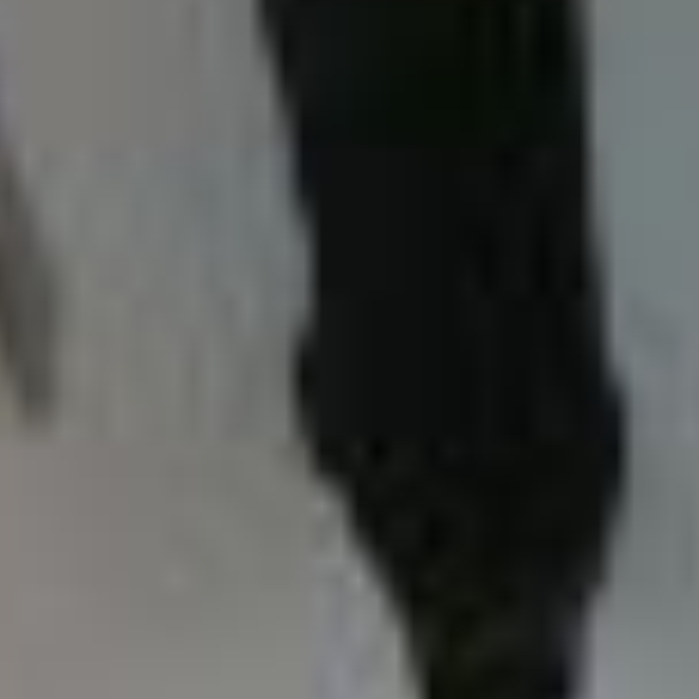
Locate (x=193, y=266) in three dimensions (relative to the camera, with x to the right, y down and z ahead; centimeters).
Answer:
(-2.4, -1.3, 30.4)

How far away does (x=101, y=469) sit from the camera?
1.076ft

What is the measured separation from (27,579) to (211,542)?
3.3 centimetres

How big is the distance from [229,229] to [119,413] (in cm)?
4.1

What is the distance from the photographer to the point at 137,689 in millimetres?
357

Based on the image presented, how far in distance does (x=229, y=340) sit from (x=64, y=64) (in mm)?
53

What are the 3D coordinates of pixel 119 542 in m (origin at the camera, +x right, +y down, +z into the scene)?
(-0.039, 0.033, 0.337)

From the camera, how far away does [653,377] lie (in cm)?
31.1

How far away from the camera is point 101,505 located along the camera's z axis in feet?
1.092

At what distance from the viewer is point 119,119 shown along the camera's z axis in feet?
0.951

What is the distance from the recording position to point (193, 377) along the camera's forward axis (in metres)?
0.316

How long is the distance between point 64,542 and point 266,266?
0.068 metres

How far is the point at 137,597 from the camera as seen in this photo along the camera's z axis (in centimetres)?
34.4

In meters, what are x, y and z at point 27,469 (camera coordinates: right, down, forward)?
(-0.053, 0.020, 0.329)

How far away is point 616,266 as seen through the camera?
299mm

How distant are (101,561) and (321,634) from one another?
0.134ft

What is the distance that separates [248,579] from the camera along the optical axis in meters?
0.340
